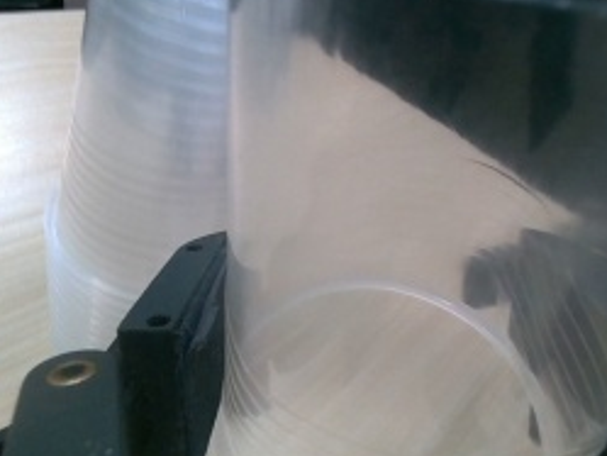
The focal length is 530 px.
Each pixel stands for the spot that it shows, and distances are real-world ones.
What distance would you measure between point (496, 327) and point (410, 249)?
0.59 inches

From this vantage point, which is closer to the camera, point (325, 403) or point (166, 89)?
point (325, 403)

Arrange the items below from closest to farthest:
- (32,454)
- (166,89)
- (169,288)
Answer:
(32,454) < (169,288) < (166,89)

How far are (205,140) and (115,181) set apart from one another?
2.9 centimetres

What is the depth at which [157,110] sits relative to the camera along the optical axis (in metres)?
0.140

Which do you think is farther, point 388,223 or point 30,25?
point 30,25

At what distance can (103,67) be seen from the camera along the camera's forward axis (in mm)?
142

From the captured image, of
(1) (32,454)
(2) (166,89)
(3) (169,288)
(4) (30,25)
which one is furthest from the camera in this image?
(4) (30,25)

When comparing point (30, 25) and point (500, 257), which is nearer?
point (500, 257)

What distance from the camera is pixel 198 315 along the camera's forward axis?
0.259 ft

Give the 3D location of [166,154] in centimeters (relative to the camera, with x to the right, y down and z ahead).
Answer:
(-3.7, -2.0, 14.4)

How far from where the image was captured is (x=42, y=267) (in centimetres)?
27.1

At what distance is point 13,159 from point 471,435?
1.063ft

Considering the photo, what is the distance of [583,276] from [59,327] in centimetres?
18.1

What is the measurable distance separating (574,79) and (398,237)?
0.97 inches

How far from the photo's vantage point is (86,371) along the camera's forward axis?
7.0cm

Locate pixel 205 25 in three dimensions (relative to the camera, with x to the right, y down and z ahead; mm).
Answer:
(-24, -49, 130)

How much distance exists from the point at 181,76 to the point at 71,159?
0.155 ft

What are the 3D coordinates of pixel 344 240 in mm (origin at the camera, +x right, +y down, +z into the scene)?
(5, 2, 65)

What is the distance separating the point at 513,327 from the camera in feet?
0.209

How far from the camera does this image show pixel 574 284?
0.060 meters

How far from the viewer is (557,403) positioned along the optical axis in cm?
6.8

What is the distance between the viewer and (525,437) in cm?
7.0
